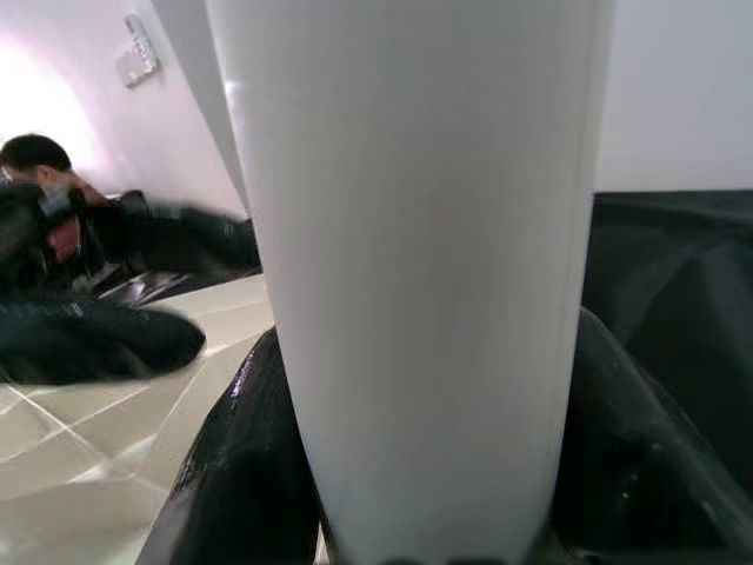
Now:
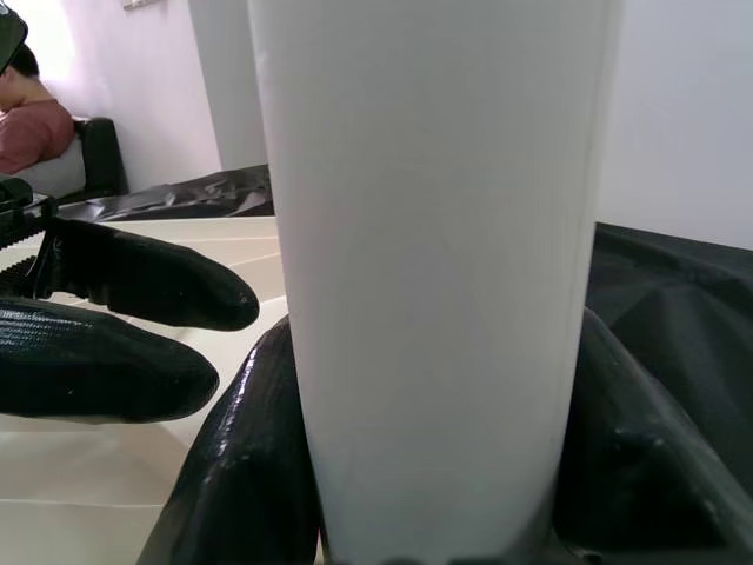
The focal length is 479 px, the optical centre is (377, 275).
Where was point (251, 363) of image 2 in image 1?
on the gripper
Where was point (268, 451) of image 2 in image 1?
on the gripper
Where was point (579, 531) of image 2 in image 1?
on the gripper
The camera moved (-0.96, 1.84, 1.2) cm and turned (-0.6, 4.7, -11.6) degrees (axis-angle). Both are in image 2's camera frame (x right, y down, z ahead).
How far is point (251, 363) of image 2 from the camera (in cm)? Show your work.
In image 1: it moves with the camera, so can't triangulate
Estimated depth ≈ 7.1 cm
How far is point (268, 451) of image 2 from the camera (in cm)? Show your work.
In image 1: it moves with the camera, so can't triangulate
Estimated depth ≈ 5.6 cm
